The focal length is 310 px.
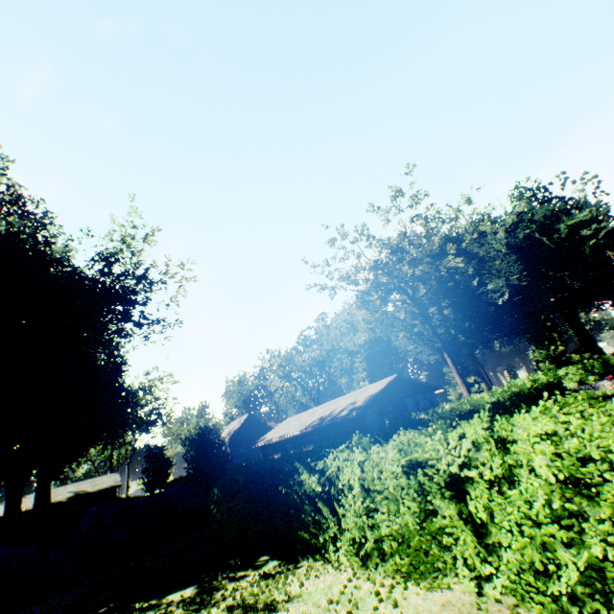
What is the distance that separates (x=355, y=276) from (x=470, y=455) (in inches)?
1333

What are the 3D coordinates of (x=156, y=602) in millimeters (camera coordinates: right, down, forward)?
(-3723, 7340, 7613)

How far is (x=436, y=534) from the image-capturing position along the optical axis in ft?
18.2

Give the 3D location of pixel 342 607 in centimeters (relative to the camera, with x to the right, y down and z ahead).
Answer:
(63, 540, 551)

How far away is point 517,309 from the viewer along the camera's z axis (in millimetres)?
65250

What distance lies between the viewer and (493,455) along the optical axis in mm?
4641

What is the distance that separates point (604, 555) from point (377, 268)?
30924mm

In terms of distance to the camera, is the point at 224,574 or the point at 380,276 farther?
the point at 380,276

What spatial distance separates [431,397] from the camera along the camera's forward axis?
3009cm

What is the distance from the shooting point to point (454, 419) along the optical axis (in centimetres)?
1859

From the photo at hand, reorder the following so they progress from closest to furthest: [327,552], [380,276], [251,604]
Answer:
[251,604] < [327,552] < [380,276]

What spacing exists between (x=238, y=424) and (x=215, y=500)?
57.4 m

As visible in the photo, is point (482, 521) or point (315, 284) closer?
point (482, 521)

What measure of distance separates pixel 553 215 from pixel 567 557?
217 feet

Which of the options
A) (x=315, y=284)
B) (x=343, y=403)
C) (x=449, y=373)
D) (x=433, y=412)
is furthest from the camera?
(x=449, y=373)

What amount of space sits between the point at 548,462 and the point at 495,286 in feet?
192

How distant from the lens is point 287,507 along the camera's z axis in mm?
9398

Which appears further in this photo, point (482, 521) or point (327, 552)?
point (327, 552)

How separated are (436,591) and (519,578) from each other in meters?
1.51

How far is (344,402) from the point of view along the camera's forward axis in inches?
1173

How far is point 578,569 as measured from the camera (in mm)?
3924

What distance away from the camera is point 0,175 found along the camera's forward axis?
24.6 m

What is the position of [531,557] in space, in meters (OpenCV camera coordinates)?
(3.00, 3.36, 4.11)
